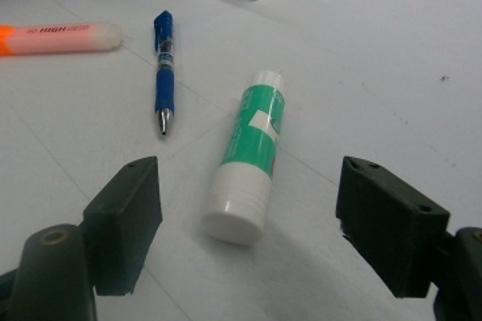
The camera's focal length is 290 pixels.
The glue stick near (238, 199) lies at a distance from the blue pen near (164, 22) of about 18.4 cm.
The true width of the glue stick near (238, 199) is 2.2 cm.
